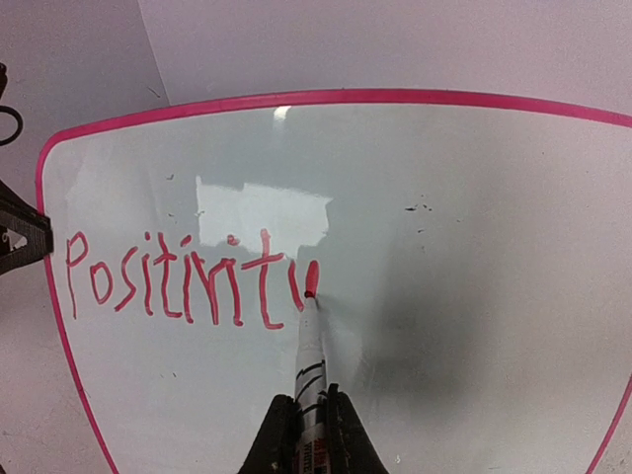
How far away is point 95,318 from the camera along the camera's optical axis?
0.518 ft

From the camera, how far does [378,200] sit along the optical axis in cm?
12.9

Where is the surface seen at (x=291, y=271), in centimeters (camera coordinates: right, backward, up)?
(-0.7, -13.9, -1.4)

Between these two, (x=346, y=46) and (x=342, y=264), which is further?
(x=346, y=46)

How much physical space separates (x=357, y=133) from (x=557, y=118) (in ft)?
0.28

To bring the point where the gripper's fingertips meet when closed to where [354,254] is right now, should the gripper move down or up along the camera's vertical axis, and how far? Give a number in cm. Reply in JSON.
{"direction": "up", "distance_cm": 4.5}

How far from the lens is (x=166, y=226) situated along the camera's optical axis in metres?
0.14

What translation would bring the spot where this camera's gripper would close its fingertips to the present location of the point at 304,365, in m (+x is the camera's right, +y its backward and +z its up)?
(-0.004, -0.009, 0.011)

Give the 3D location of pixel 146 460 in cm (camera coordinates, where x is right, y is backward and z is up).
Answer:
(-10.7, -17.4, -14.7)

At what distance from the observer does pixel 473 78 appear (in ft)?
1.44

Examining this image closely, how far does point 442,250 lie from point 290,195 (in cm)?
6.5

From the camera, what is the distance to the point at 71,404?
0.28m

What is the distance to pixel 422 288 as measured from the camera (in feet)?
0.44

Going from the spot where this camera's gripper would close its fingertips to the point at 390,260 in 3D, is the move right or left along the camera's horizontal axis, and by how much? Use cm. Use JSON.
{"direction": "right", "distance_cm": 3.0}

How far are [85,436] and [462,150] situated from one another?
0.40 m

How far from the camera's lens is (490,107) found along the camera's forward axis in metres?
0.11

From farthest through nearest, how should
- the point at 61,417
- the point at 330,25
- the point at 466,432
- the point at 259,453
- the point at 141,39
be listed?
1. the point at 141,39
2. the point at 330,25
3. the point at 61,417
4. the point at 466,432
5. the point at 259,453

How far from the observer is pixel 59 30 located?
47.2 centimetres

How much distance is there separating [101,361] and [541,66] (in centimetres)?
59.1

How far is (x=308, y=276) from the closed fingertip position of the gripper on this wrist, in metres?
0.06

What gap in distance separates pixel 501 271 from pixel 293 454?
0.353ft

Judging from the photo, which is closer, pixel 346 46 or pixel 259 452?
pixel 259 452

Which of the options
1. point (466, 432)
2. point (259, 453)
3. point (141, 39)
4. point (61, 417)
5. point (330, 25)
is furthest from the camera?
point (141, 39)

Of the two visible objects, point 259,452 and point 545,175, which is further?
point 545,175

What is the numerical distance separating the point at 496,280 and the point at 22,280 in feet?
2.08

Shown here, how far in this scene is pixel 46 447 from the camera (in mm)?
244

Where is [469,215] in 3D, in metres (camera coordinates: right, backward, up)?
(0.064, -0.125, 0.009)
